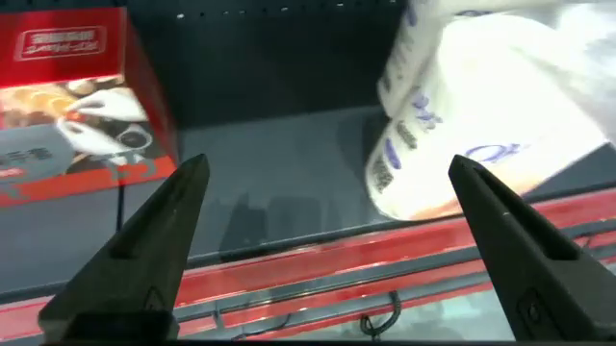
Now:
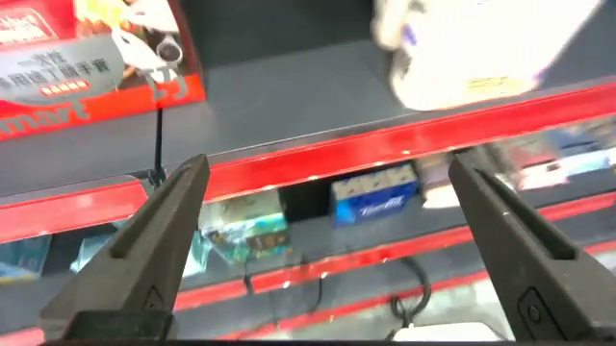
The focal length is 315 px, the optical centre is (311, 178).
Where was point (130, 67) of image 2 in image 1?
[81, 154]
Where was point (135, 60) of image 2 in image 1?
[88, 147]
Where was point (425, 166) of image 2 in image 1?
hidden
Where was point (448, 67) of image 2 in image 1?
hidden
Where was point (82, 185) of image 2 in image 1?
[14, 301]
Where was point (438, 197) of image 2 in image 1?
hidden
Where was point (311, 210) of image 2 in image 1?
hidden
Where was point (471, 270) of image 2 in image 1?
[441, 290]
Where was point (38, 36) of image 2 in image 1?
out of view
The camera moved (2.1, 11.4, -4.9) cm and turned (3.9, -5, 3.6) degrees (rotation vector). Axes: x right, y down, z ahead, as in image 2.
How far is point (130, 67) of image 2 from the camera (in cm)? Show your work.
Match in image 1: (81, 154)
Lens distortion: small
With the camera's turn undone = (81, 154) rotated by (-3.9, 5, -3.6) degrees = (121, 189)
Parallax in y = 189 − 67 = 122 px
Pixels from centre = 189 − 178 = 11 px
Depth = (focal length × move down − pixels from centre × move ahead) ÷ parallax = (315 × 11.4 − 11 × (-4.9)) ÷ 122 = (3591 − (-53.9)) ÷ 122 = 3644.9 ÷ 122 = 29.9 cm
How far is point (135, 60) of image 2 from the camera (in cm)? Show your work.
Match in image 1: (88, 147)
Lens distortion: small
With the camera's turn undone = (88, 147) rotated by (-3.9, 5, -3.6) degrees = (127, 182)
Parallax in y = 182 − 60 = 122 px
Pixels from centre = 182 − 178 = 4 px
Depth = (focal length × move down − pixels from centre × move ahead) ÷ parallax = (315 × 11.4 − 4 × (-4.9)) ÷ 122 = (3591 − (-19.6)) ÷ 122 = 3610.6 ÷ 122 = 29.6 cm
